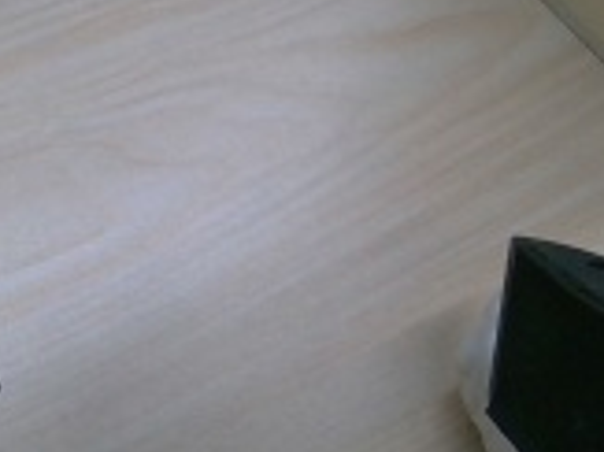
distance camera to point (531, 198): 0.199 m
deeper of point (38, 194) and point (216, 9): point (216, 9)
range point (216, 9) to point (201, 183): 0.056 m
estimated depth of point (272, 379): 0.168 m
camera-to-point (201, 183) distance: 0.189 m
point (131, 75) camera range: 0.203 m
direct distance point (272, 379)–point (531, 198): 0.077 m
camera-to-point (316, 324) distance: 0.176 m
